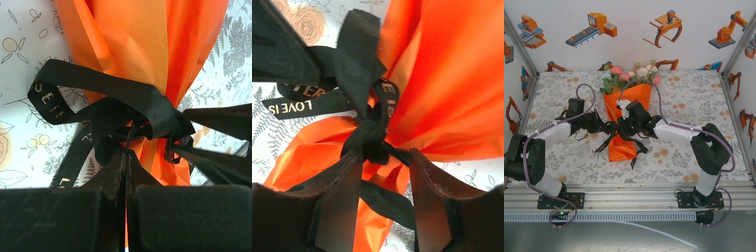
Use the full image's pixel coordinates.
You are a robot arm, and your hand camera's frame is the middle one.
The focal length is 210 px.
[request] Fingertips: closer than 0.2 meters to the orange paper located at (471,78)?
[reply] yes
